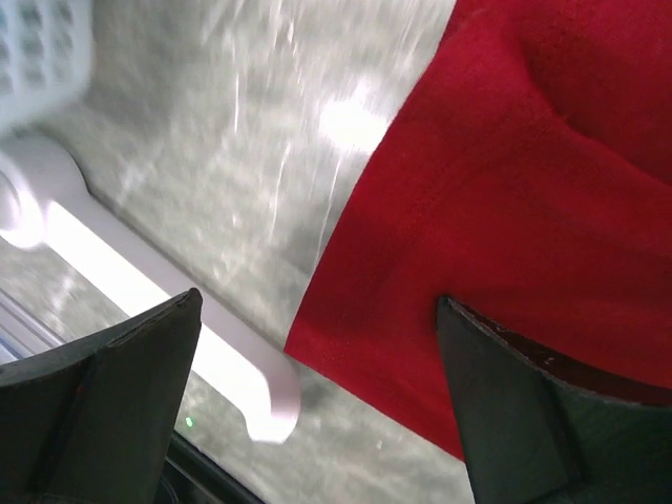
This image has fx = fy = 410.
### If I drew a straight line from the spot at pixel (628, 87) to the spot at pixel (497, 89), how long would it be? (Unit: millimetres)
Approximately 31 millimeters.

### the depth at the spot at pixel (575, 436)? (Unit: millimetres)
Approximately 63 millimeters.

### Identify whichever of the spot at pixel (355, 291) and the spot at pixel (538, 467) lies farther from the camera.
The spot at pixel (355, 291).

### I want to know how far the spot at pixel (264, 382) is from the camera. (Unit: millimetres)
Approximately 185 millimeters.

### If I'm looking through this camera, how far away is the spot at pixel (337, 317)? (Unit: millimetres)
Approximately 170 millimeters.

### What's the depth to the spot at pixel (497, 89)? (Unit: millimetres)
Approximately 113 millimeters.

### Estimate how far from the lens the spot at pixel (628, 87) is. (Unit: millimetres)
Approximately 102 millimeters.

